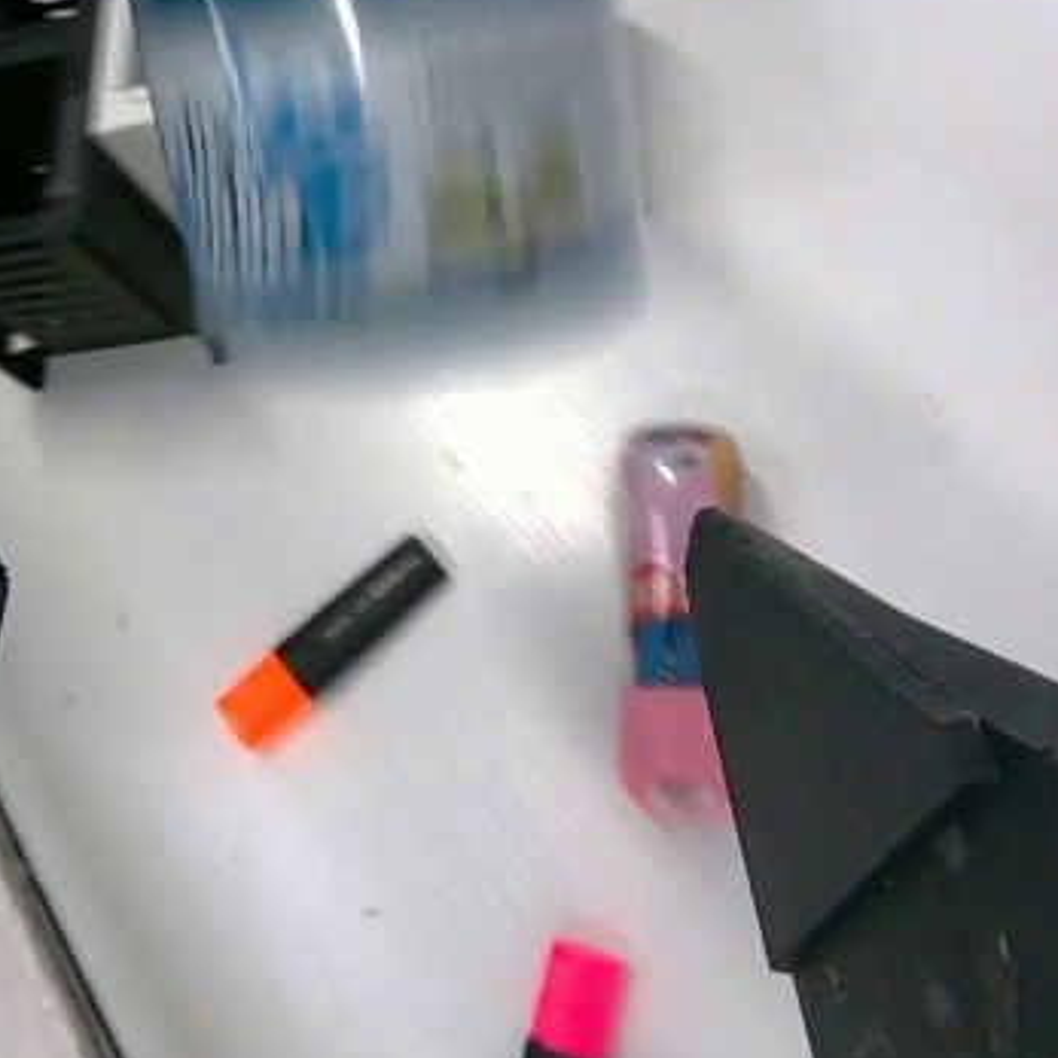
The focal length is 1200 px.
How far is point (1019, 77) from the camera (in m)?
0.481
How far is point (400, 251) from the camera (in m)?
0.137
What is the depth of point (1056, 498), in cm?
41.7
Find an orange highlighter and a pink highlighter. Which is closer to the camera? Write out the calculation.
Orange highlighter: pixel (330, 644), depth ~ 46.9 cm
Pink highlighter: pixel (559, 1019), depth ~ 39.1 cm
Comparison: 39.1 < 46.9
Closer: pink highlighter
